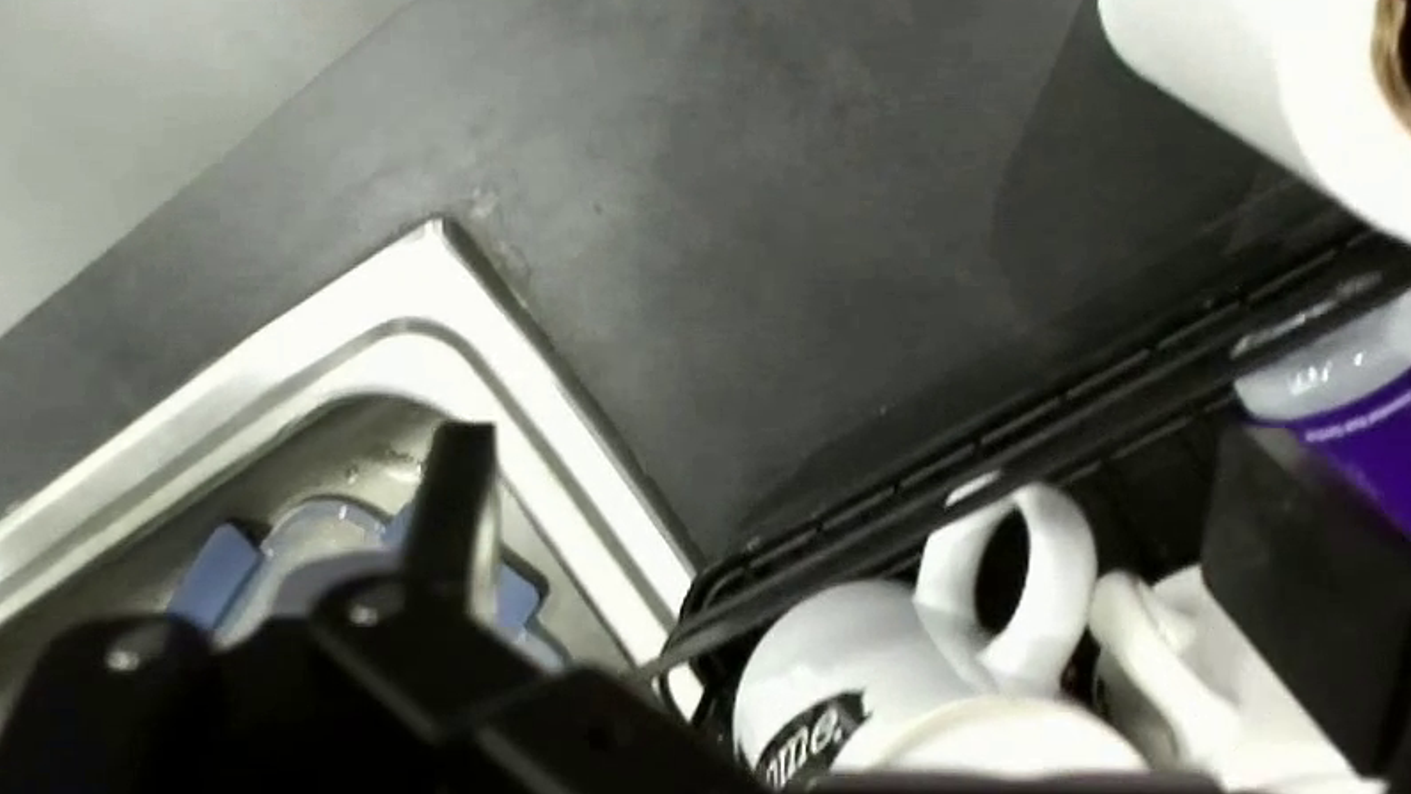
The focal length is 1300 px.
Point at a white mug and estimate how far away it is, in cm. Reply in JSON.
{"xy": [881, 686], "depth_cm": 35.9}
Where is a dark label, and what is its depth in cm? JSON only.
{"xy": [810, 739], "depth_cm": 36.1}
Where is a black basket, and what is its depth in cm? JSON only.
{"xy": [1110, 432], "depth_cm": 36.3}
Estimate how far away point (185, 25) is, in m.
1.41
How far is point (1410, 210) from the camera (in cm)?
17.5
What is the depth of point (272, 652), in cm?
11.4
